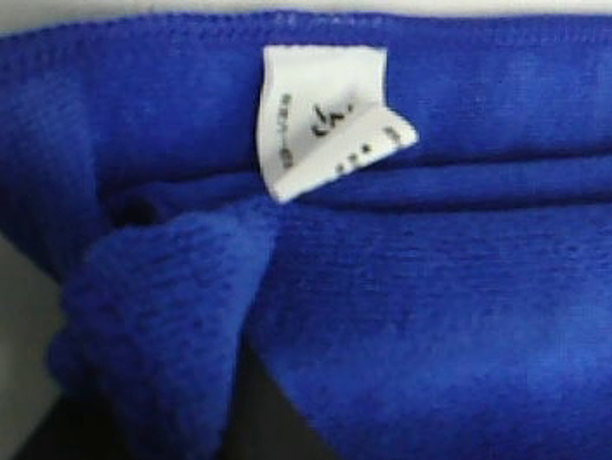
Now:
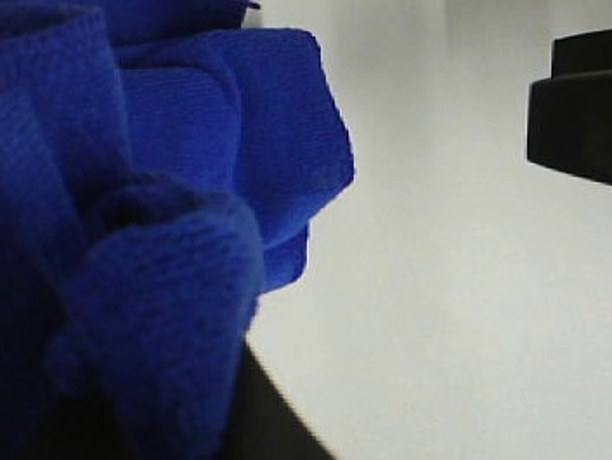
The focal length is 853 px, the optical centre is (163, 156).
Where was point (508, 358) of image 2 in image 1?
out of view
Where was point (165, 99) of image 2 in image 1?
out of view
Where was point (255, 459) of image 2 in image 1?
on the gripper
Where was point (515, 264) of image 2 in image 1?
out of view
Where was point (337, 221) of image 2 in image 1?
out of view
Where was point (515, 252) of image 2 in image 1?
out of view
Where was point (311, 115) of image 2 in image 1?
out of view
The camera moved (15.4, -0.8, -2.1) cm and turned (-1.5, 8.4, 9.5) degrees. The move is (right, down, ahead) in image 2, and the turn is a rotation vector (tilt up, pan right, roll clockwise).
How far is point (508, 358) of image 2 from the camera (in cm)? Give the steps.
In image 1: out of view, so can't triangulate
Depth ≈ 37.5 cm
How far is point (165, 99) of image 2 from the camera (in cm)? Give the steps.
In image 1: out of view, so can't triangulate
Depth ≈ 22.4 cm
